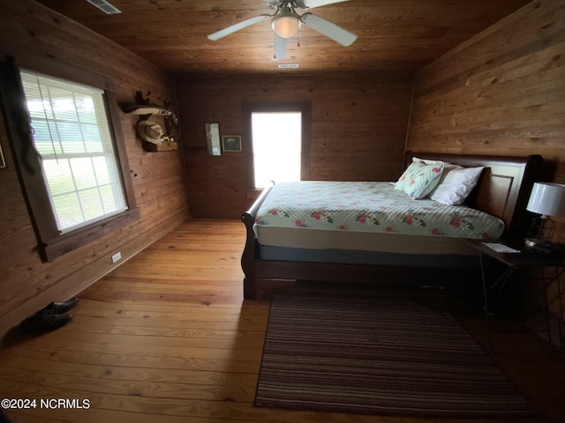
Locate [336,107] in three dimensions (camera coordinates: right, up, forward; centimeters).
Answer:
(88, 168, 378)

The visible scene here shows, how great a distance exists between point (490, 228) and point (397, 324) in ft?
3.34

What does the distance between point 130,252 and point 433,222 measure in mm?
3244

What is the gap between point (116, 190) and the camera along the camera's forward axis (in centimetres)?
269

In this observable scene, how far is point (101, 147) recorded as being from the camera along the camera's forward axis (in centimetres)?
248

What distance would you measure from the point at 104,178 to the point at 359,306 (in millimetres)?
2875

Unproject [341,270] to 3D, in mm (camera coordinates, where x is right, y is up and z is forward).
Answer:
(500, -500, 1994)

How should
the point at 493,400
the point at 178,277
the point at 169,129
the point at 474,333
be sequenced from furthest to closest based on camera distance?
1. the point at 169,129
2. the point at 178,277
3. the point at 474,333
4. the point at 493,400

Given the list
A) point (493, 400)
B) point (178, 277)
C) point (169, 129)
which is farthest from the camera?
point (169, 129)

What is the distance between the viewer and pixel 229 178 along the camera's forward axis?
13.7 feet

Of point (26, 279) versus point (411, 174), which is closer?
point (26, 279)

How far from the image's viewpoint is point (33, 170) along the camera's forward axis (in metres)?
1.80

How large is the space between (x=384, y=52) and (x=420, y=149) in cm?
143

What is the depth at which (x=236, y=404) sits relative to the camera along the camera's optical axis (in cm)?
124

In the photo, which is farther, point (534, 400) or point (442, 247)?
point (442, 247)

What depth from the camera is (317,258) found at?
2004mm

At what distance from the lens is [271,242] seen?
1982 millimetres

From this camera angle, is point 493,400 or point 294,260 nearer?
point 493,400

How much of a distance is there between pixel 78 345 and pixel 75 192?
4.46ft

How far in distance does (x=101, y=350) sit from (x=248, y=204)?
2951 mm

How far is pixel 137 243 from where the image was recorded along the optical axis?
300 centimetres

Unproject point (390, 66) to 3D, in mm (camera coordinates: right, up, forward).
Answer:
(1536, 2062, 3322)

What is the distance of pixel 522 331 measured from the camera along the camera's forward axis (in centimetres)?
171
